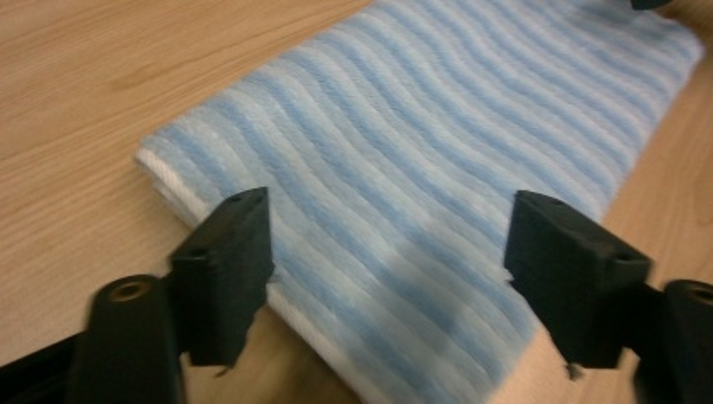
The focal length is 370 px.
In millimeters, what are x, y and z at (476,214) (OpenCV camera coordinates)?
(46, 5, 140)

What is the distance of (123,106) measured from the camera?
0.150 metres

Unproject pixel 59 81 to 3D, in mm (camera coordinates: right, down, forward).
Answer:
(-123, -50, 150)

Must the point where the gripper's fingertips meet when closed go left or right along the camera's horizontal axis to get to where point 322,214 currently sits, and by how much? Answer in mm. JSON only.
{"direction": "left", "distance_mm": 22}

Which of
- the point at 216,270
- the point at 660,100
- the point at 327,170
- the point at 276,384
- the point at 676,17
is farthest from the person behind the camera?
the point at 676,17

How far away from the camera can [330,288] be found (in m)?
0.119

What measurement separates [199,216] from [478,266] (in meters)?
0.091

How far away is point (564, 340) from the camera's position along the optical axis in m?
0.077

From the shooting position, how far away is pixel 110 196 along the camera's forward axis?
0.132m

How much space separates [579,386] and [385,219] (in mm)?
92

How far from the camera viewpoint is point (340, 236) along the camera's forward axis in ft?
0.419

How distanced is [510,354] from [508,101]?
0.126 m

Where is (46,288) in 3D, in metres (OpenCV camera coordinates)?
(-0.099, 0.028, 0.116)

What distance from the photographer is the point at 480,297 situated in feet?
0.362

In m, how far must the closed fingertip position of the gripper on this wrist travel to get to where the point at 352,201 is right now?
0.026

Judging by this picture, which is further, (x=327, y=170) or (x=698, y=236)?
(x=698, y=236)

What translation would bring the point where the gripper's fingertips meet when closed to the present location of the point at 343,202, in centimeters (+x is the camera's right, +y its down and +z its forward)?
(-1.4, -0.7, 2.1)

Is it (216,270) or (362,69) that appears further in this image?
(362,69)

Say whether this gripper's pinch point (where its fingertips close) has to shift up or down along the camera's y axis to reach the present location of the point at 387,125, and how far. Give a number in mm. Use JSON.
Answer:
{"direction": "up", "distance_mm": 40}

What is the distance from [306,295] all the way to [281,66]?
98 mm

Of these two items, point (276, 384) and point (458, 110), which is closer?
point (276, 384)

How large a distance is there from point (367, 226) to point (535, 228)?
0.060 m

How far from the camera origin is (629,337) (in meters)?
0.069

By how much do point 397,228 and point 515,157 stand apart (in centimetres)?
7.0

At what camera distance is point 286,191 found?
0.437 ft

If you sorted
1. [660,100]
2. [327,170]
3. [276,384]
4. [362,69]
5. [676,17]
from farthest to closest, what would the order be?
[676,17] → [660,100] → [362,69] → [327,170] → [276,384]

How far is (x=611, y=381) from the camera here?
131 mm
